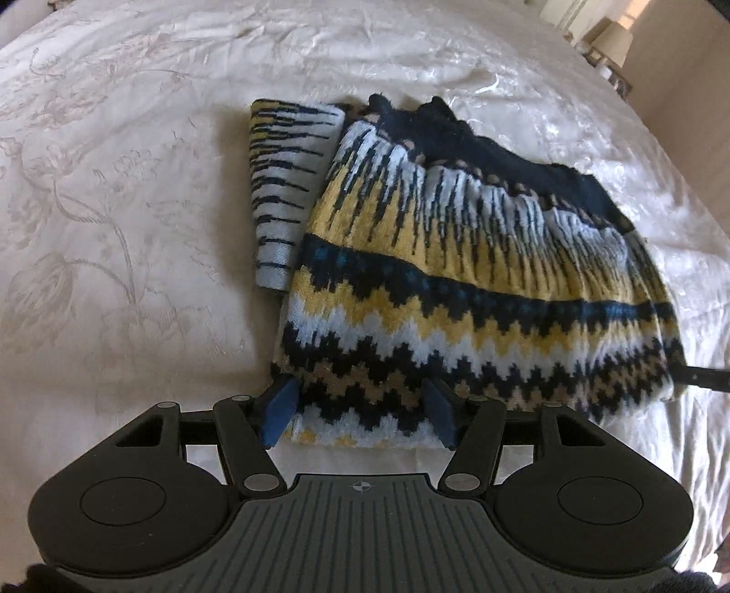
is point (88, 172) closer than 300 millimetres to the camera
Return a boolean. true
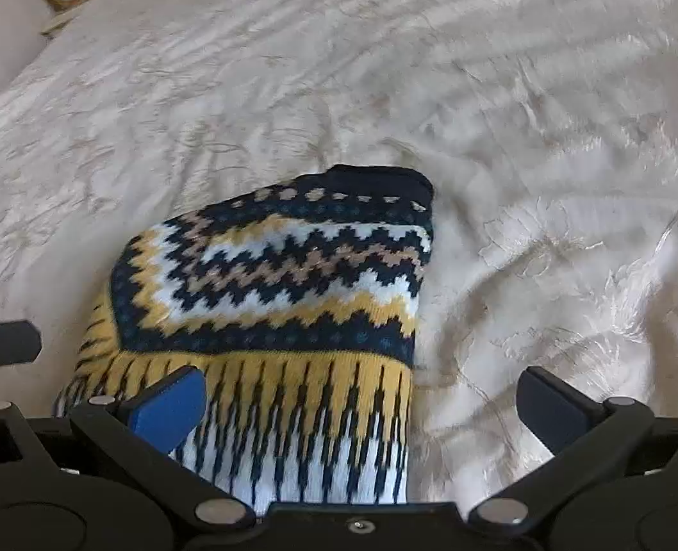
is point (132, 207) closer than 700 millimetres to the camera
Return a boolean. true
